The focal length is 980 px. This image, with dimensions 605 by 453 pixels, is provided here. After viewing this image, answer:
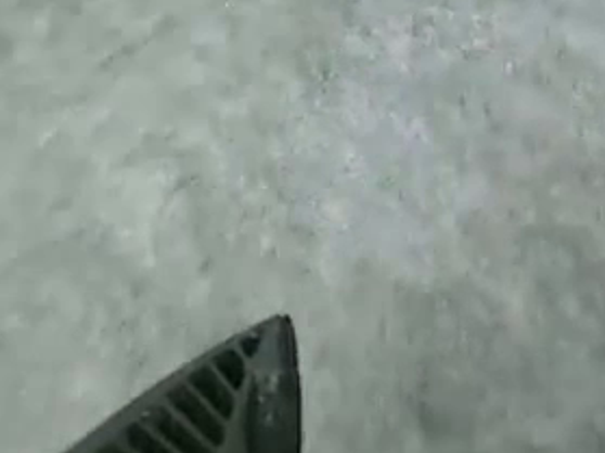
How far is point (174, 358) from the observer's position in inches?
8.98

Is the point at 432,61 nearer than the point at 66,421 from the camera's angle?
No

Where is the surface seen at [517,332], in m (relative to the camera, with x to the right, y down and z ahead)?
(0.054, 0.027, 0.247)

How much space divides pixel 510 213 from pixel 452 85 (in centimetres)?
3.8

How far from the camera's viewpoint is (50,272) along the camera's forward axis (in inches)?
8.98

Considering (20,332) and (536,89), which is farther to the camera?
(536,89)

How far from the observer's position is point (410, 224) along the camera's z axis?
25.0 centimetres

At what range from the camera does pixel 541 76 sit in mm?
271

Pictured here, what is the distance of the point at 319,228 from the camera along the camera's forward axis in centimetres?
24.4

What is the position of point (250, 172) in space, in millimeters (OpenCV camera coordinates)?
(-13, -14, 245)

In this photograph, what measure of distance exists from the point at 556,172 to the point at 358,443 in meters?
0.09

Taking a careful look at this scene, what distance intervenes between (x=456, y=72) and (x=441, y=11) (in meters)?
0.02

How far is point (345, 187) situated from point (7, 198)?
3.18 inches

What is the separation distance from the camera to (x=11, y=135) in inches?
9.26

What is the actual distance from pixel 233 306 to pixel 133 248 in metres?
0.03

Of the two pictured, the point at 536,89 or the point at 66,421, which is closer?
the point at 66,421

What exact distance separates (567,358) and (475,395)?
0.089 ft

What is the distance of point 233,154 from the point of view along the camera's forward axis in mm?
245

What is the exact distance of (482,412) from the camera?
0.787 feet

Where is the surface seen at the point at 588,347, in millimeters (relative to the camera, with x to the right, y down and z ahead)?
(73, 31, 250)

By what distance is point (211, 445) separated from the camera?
4.40 inches
